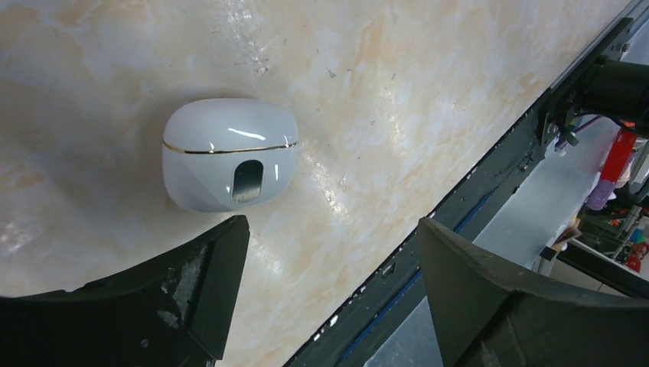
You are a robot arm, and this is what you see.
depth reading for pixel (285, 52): 140 mm
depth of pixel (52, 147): 103 mm
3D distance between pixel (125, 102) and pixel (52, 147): 26 mm
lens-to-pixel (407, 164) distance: 241 mm
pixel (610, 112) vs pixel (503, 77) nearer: pixel (503, 77)
